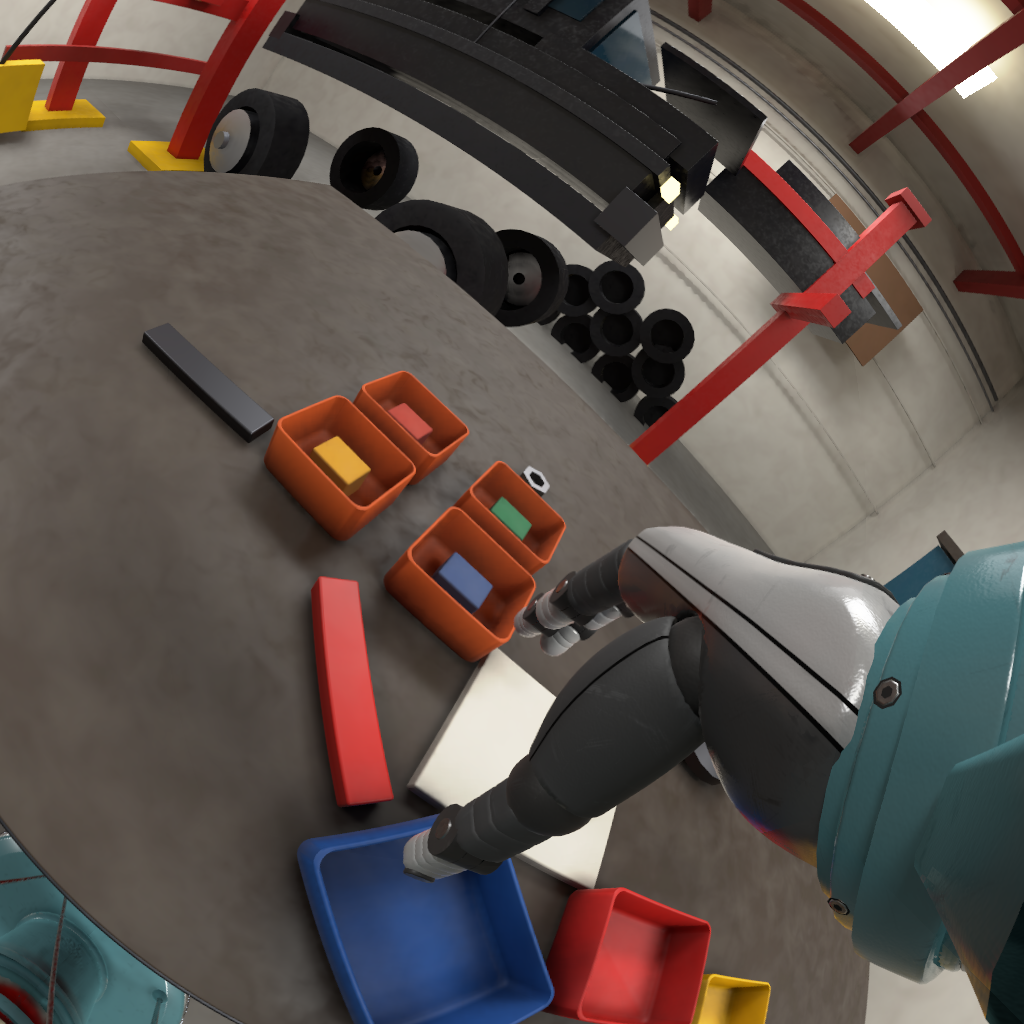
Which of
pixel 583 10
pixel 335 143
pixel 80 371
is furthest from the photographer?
pixel 335 143

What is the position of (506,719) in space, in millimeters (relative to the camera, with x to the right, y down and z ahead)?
(-4, 146, 294)

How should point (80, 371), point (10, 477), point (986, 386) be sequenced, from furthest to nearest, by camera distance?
point (986, 386)
point (80, 371)
point (10, 477)

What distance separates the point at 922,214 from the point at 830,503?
4.172m

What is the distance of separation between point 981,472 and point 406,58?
6726 millimetres

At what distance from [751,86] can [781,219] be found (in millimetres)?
3260

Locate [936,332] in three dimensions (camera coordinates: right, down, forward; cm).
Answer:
(517.5, -218.8, 343.3)

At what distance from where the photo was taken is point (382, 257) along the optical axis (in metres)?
0.680

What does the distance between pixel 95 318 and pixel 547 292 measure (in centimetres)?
312.5

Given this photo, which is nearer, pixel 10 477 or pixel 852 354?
pixel 10 477

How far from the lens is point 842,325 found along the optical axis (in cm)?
237.5

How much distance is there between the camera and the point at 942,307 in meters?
3.114

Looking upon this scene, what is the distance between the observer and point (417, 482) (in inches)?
15.49

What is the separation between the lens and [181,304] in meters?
0.325

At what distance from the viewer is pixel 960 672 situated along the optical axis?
0.027 m

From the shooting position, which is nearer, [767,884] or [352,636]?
[352,636]

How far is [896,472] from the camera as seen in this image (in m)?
4.484

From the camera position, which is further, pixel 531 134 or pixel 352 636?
pixel 531 134

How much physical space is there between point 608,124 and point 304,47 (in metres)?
2.052

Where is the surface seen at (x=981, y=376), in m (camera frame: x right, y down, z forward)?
(6.167, -1.780, 3.398)

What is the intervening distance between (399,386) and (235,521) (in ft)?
0.742

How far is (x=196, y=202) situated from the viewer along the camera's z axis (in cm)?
43.0

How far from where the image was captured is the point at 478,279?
5.879 feet
